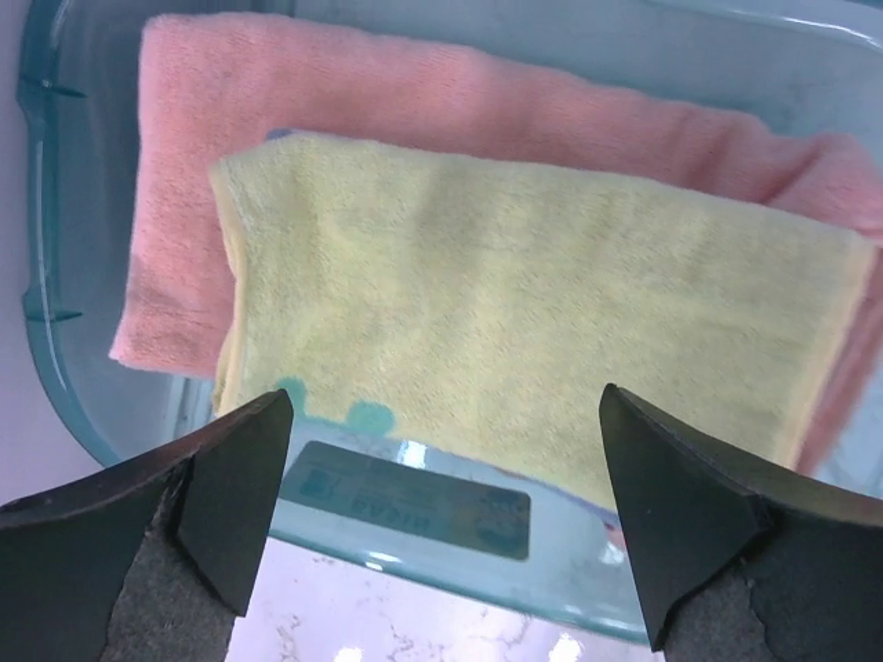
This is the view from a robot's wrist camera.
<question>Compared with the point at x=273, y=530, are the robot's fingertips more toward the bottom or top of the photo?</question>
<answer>The robot's fingertips are closer to the top edge than the point at x=273, y=530.</answer>
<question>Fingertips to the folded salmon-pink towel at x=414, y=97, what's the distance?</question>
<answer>Close to 6.1 inches.</answer>
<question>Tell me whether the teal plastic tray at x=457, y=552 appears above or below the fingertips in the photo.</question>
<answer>In the photo, the teal plastic tray at x=457, y=552 is below the fingertips.</answer>
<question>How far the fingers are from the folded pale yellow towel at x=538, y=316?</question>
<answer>3.2 inches away.</answer>
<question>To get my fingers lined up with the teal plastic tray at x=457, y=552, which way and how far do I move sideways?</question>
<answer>0.2 inches to the right or so.</answer>
